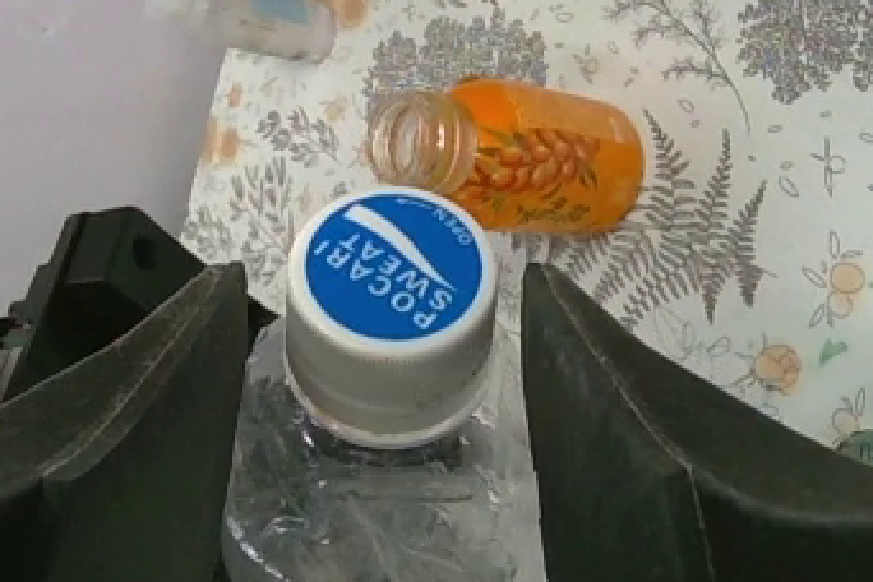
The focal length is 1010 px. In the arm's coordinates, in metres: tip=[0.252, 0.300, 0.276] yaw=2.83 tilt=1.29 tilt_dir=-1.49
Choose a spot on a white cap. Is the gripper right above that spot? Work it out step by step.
White cap: pixel (394, 271)
Where the gripper would land: (382, 290)
Error right in the image ~ 0.009 m
Error up in the image ~ 0.003 m
Image right, in the arm's axes = (cos(yaw), sin(yaw)) = (cos(2.83), sin(2.83)) = (-0.952, 0.307)
Image up, in the arm's axes = (-sin(yaw), cos(yaw)) = (-0.307, -0.952)
Move = error right * image right + error up * image up = 0.009 * (-0.952, 0.307) + 0.003 * (-0.307, -0.952) = (-0.009, 0.000) m
New position = tip + move = (0.252, 0.300) + (-0.009, 0.000) = (0.243, 0.300) m
Distance to move = sqrt((-0.009)**2 + 0.000**2) = 0.009 m
Lined up (within 0.02 m)? 0.009 < 0.02, so yes
